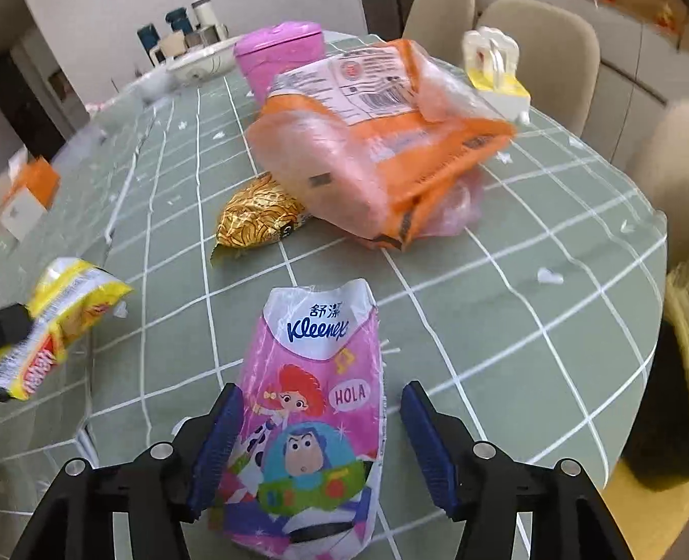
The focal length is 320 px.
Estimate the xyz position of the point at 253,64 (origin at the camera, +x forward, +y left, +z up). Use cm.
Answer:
(22.1, 7.4, 19.1)

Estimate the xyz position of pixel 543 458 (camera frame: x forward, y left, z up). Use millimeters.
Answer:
(97, -85, -71)

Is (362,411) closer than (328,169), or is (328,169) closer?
(362,411)

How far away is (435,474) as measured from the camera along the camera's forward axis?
0.244 ft

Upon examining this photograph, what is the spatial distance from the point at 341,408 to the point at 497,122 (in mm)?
181

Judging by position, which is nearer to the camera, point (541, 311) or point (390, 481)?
point (390, 481)

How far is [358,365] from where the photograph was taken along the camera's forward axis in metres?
0.115

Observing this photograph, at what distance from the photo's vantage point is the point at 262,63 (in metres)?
0.221

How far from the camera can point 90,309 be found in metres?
0.121

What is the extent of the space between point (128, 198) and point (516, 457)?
0.370 meters

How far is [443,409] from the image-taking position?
0.385ft

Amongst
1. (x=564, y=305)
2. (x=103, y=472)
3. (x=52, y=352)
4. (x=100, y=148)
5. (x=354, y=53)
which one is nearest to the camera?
(x=103, y=472)

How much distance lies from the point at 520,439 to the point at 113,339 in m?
0.234

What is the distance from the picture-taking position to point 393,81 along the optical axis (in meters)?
0.186

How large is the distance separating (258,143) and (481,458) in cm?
17.5

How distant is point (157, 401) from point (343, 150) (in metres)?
0.157

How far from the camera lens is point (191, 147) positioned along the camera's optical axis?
0.294 m

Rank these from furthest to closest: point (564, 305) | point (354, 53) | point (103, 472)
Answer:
point (354, 53)
point (564, 305)
point (103, 472)

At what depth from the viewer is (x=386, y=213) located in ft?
0.428

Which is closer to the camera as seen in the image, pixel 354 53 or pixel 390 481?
pixel 390 481

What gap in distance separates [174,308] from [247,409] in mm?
91

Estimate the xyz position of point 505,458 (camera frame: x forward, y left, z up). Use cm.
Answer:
(6.7, -4.5, -4.7)

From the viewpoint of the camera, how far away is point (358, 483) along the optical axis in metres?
0.091
